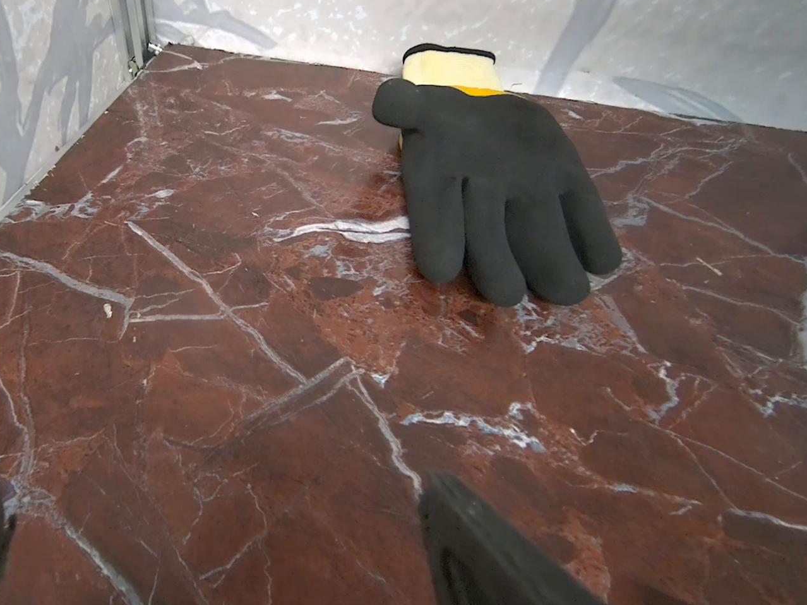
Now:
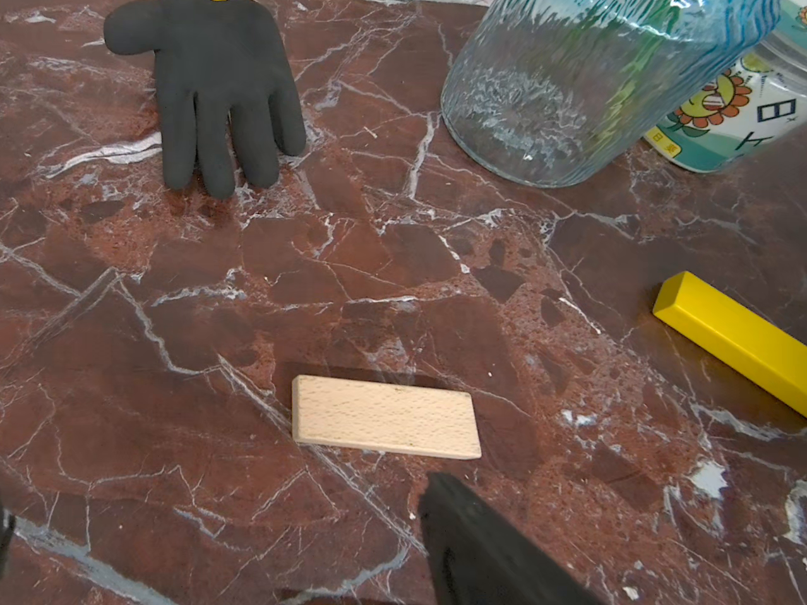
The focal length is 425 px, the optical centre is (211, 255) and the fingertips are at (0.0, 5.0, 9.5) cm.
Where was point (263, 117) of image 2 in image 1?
[556, 218]
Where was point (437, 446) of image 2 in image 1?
out of view
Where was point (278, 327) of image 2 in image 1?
[606, 515]
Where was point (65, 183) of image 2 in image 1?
[294, 250]
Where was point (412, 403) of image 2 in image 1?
out of view
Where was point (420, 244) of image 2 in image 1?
out of view
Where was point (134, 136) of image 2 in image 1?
[374, 215]
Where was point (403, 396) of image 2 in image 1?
out of view
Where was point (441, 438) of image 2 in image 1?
out of view
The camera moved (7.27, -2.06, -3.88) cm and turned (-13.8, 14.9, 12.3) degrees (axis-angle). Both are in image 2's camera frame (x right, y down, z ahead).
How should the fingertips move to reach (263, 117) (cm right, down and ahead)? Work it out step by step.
In image 1: (556, 218)
Lens distortion: small
With the camera's turn undone = (556, 218) rotated by (13.8, -14.9, -12.3) degrees = (394, 68)
Shift in x = 394 − 263 = 131 px
Pixels from centre = 394 − 211 = 183 px
Depth = (focal length × move right − pixels from centre × move ahead) / shift = (425 × 7.27 − 183 × (-3.88)) / 131 = (3089.75 − (-710.04)) / 131 = 3799.79 / 131 = 29.0 cm
Right of the camera ≈ 3.6 cm
Down from the camera ≈ -8.9 cm
Offset = (right, down, depth) − fingertips = (3.6, -8.9, 29.0) − (0.0, 5.0, 9.5) = (3.6, -13.9, 19.5) cm
If I closed now, would that point be between the fingertips? no
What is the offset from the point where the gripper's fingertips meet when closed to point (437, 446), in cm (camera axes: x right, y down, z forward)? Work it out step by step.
In image 1: out of view, so can't triangulate
Estimated depth ≈ 20.6 cm
Right of the camera ≈ 11.0 cm
Down from the camera ≈ 8.7 cm
Offset = (right, down, depth) − fingertips = (11.0, 8.7, 20.6) − (0.0, 5.0, 9.5) = (11.0, 3.7, 11.1) cm
If I closed now, would that point be between the fingertips? no
